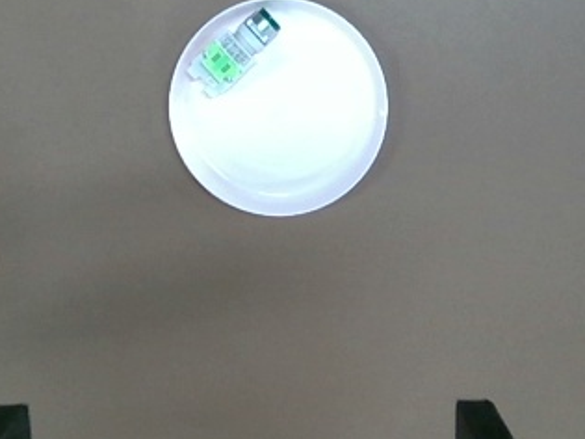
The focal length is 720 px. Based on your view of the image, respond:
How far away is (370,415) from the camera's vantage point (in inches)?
26.50

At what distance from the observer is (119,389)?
0.677m

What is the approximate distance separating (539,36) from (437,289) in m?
0.236

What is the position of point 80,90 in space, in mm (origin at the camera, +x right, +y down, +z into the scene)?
(-185, -113, 619)

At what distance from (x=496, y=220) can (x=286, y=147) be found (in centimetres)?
19.4

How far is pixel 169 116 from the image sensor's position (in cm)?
60.6

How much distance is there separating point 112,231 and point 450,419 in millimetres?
350

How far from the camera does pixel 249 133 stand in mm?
619

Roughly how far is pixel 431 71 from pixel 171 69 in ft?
0.733

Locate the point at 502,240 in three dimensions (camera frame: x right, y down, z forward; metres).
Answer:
(0.184, 0.018, 0.635)

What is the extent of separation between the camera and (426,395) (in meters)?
0.667

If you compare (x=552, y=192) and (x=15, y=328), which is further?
(x=15, y=328)

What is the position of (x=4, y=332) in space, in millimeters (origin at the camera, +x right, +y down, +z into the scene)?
(-264, 102, 668)

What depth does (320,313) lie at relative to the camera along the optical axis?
65.4 centimetres

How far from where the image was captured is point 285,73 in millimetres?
607

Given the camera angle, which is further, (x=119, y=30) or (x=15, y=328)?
(x=15, y=328)

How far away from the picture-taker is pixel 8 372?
2.221 ft

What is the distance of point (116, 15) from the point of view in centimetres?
60.5

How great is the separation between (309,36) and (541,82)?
0.663 feet

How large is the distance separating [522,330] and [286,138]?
271mm

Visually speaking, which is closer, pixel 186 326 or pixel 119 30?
pixel 119 30
